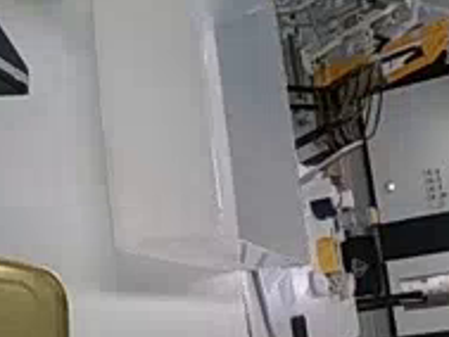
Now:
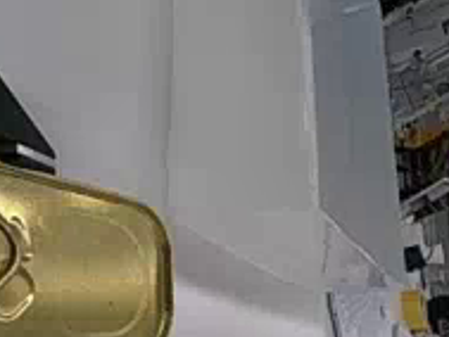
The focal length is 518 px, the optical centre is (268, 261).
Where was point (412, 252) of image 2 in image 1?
[322, 204]
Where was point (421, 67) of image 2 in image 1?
[326, 3]
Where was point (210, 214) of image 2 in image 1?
[148, 244]
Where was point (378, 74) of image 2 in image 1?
[277, 74]
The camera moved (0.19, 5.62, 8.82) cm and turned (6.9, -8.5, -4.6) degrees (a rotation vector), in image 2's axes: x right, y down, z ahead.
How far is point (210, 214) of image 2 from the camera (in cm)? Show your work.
Same point in image 1: (148, 244)
Lens distortion: small
Corrected for the turn = (148, 244) rotated by (-6.9, 8.5, 4.6) degrees = (226, 300)
Shift in y = 300 - 214 = 86 px
Pixels from centre = 300 - 261 = 39 px
Depth = (focal length · move down - pixels from centre · move ahead) / shift = (518 · 5.62 - 39 · 8.82) / 86 = (2911.16 - 343.98) / 86 = 2567.18 / 86 = 29.9 cm
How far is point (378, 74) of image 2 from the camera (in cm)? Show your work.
Same point in image 1: (277, 74)
Lens distortion: small
Corrected for the turn = (277, 74) rotated by (-6.9, 8.5, 4.6) degrees = (365, 144)
Shift in y = 144 - 74 = 70 px
Pixels from centre = 144 - 261 = -117 px
Depth = (focal length · move down - pixels from centre · move ahead) / shift = (518 · 5.62 - (-117) · 8.82) / 70 = (2911.16 - (-1031.94)) / 70 = 3943.1 / 70 = 56.3 cm
